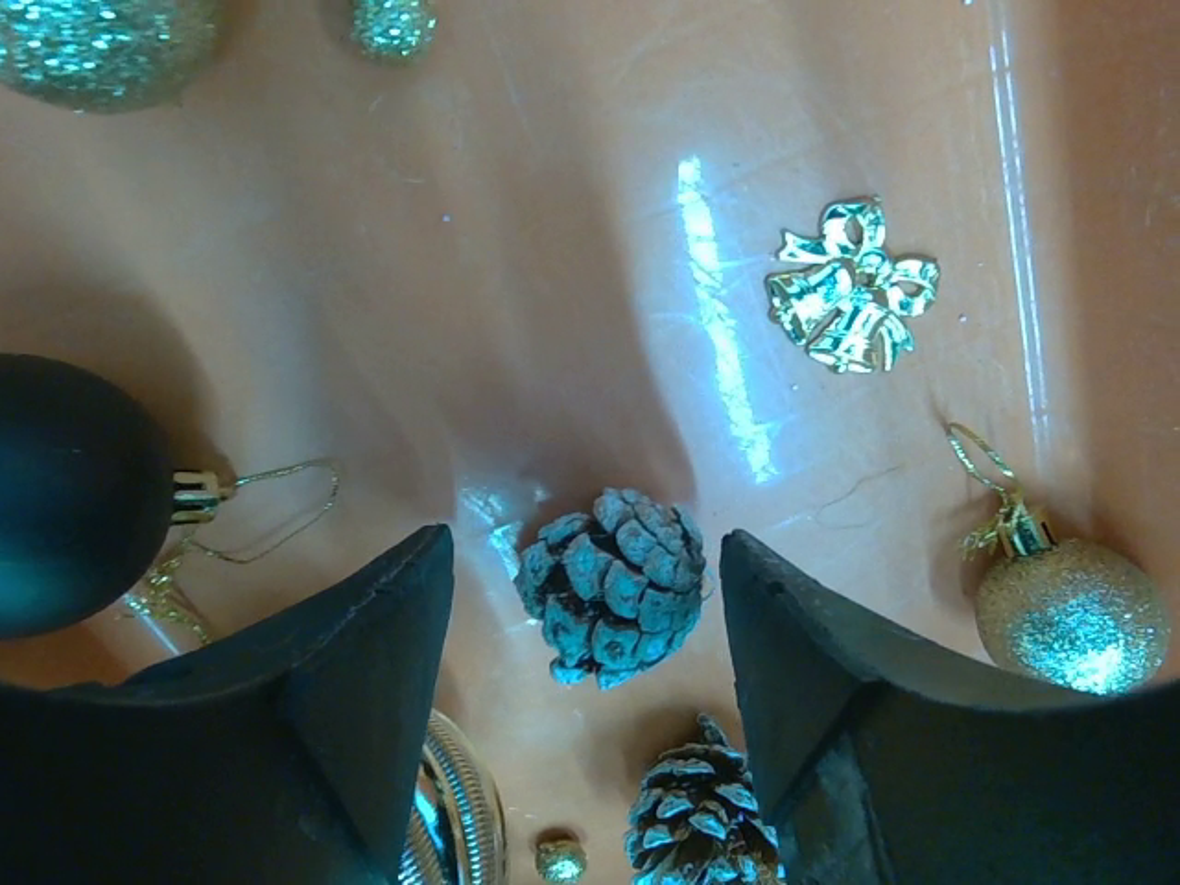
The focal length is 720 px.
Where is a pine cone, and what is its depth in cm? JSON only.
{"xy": [613, 579], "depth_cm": 13.4}
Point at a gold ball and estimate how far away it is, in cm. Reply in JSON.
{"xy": [1066, 616], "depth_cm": 15.9}
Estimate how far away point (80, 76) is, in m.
0.095
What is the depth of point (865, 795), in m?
0.071
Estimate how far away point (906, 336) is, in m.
0.157
